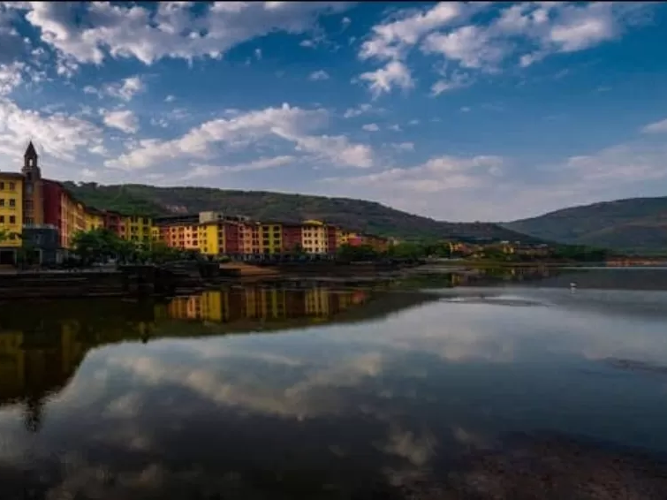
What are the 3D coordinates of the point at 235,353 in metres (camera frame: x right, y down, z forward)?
(-4.85, 5.14, 27.12)

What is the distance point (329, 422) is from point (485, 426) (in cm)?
442

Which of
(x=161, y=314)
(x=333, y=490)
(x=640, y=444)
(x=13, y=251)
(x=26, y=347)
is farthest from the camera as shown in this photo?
(x=13, y=251)

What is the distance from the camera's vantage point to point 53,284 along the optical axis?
57.8 metres

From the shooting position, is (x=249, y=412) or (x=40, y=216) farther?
(x=40, y=216)

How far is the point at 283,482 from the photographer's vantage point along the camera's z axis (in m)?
11.7

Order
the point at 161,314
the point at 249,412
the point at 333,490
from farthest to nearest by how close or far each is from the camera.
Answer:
the point at 161,314
the point at 249,412
the point at 333,490

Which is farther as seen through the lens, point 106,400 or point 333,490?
point 106,400

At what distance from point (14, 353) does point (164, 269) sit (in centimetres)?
4684

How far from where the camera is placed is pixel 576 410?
16908mm

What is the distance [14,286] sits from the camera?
183 ft

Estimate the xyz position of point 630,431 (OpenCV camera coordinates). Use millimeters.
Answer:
(8150, 4986, 14975)

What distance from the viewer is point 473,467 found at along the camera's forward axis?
1243 centimetres

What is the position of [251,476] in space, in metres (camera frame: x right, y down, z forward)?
(-1.80, 4.98, 12.03)

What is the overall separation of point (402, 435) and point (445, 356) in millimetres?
11522

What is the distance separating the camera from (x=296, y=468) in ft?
40.9

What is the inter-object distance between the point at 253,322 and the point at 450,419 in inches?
959

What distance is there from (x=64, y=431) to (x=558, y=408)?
14635 mm

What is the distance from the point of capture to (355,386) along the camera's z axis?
65.9 feet

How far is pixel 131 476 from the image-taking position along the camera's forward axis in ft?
39.7

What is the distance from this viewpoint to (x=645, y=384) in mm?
20088

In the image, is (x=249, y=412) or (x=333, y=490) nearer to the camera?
(x=333, y=490)

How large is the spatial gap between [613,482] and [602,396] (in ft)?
25.0
